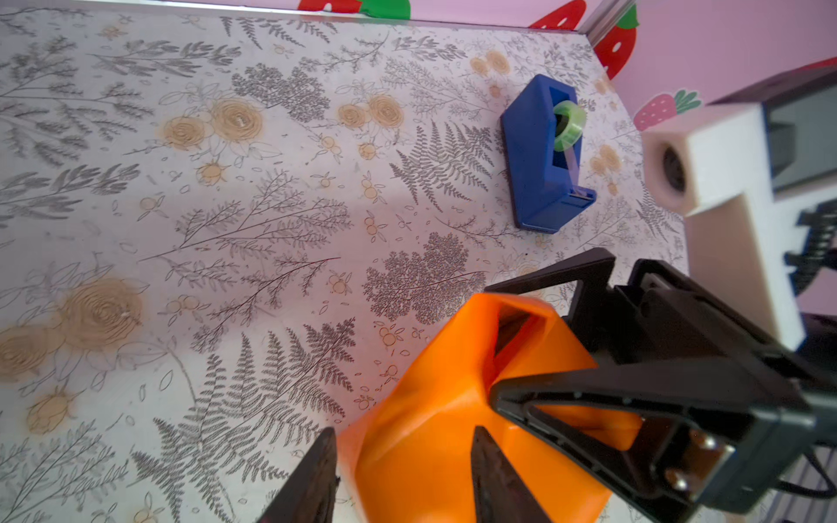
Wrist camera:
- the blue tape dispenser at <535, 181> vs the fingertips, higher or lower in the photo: higher
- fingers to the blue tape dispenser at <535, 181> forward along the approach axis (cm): 26.6
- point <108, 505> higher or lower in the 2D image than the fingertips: lower
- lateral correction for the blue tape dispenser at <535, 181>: right
